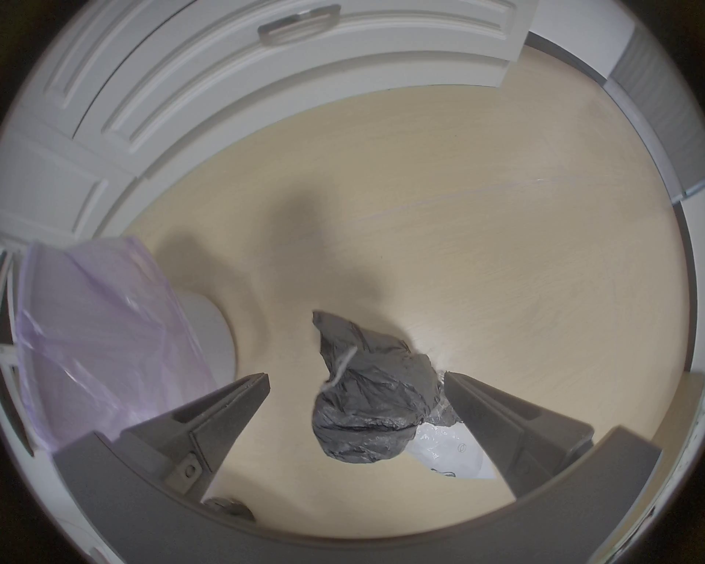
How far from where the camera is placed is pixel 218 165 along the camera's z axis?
10.97 inches

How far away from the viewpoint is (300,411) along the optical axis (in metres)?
0.21

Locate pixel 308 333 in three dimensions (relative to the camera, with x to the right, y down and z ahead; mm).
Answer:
(-53, 62, 223)

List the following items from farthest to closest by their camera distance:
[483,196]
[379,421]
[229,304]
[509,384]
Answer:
[229,304], [483,196], [509,384], [379,421]

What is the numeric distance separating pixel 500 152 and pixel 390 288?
0.29 metres

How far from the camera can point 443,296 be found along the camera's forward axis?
0.21 m

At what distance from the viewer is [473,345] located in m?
0.20

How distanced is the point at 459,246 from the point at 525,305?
11.9cm

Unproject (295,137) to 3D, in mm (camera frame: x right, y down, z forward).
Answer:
(-94, -241, 262)

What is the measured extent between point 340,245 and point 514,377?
28.3 centimetres

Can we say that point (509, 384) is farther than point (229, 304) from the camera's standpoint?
No

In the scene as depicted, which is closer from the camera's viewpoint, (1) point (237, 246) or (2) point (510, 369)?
(2) point (510, 369)

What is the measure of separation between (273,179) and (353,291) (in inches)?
8.32

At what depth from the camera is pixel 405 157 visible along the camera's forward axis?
23.5 centimetres

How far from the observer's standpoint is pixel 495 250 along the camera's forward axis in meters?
0.20

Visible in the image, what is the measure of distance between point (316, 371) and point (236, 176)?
1.086 ft

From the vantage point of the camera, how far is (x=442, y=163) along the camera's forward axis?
228mm

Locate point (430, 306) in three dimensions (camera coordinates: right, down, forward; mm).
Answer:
(90, 28, 209)

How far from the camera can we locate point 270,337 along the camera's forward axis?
0.23 metres

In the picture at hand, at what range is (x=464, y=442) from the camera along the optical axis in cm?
18.0

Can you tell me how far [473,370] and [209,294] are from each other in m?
0.38

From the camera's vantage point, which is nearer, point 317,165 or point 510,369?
point 510,369

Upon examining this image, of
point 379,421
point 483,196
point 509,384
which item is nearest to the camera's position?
point 379,421
